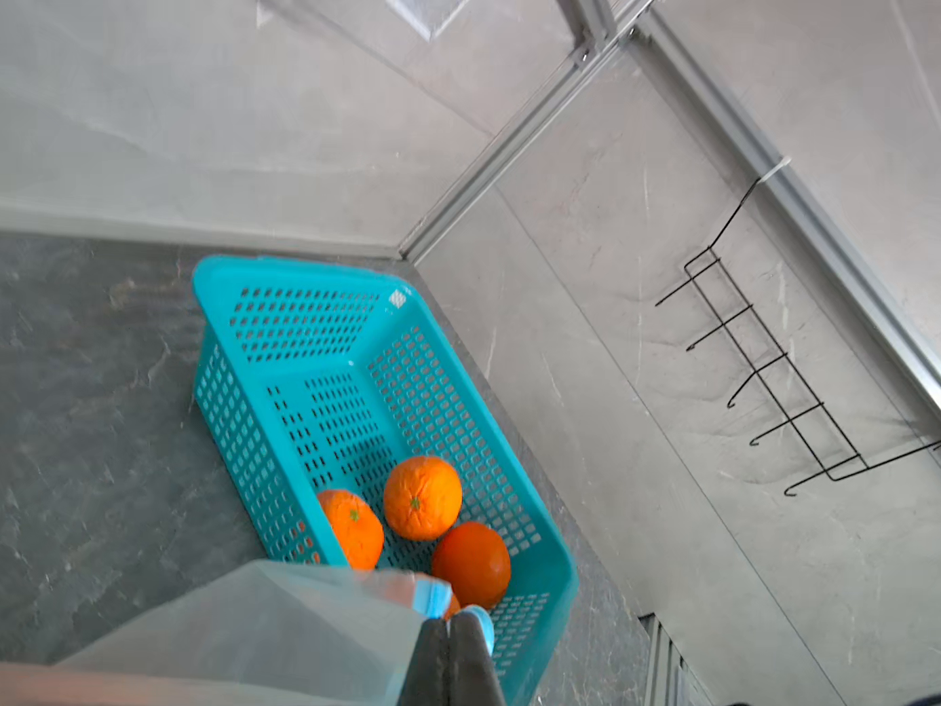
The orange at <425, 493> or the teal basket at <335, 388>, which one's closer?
The orange
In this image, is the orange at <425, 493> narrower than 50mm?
No
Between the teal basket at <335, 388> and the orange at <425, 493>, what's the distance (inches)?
Approx. 6.2in
